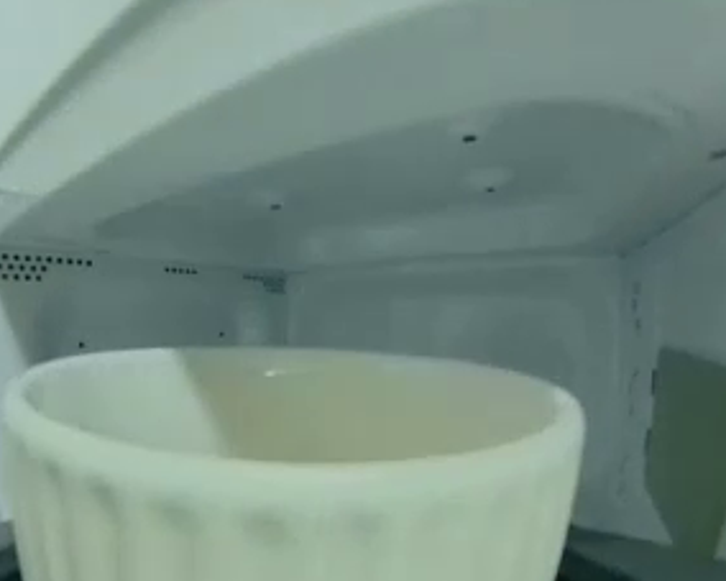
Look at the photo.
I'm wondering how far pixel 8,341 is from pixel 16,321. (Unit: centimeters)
1 cm
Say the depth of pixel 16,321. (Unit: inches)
About 6 in.
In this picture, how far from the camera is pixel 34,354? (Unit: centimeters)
Pixel 34,354 sits about 15 cm away.
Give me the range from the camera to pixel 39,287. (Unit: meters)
It's 0.16 m away.
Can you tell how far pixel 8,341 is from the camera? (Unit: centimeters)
Close to 14 cm.
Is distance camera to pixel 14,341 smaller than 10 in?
Yes
